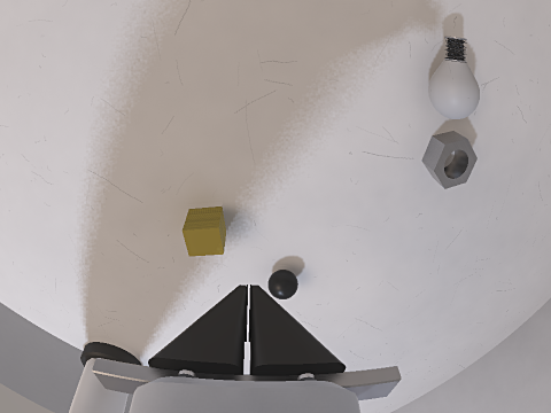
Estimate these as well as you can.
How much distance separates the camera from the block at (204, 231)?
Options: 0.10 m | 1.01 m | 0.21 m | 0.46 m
0.21 m
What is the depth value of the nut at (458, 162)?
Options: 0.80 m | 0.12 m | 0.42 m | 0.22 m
0.22 m
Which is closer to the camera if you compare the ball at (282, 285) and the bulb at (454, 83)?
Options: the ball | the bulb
the bulb
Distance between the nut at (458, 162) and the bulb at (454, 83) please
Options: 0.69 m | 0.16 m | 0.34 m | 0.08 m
0.08 m
